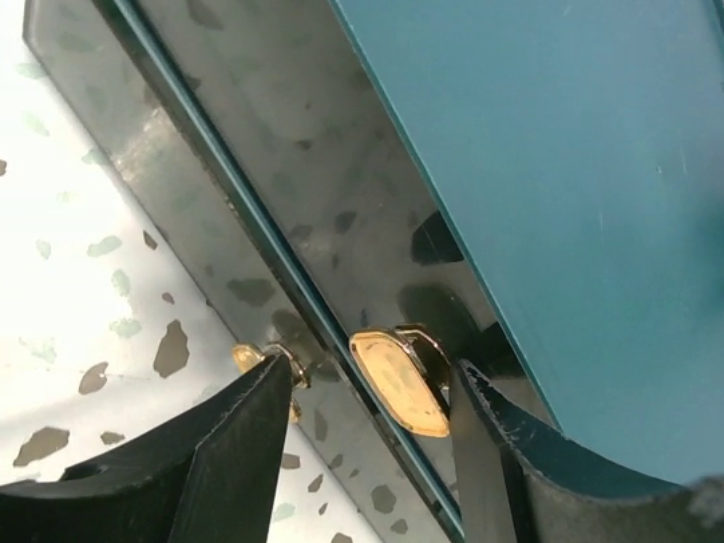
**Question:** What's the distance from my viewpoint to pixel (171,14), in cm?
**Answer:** 14.9

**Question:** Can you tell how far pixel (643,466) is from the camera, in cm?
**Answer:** 15.9

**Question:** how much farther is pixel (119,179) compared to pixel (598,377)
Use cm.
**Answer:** 8.3

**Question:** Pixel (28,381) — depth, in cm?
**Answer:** 20.5

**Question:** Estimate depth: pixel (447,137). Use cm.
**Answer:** 12.4

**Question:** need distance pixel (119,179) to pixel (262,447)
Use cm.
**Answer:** 16.6

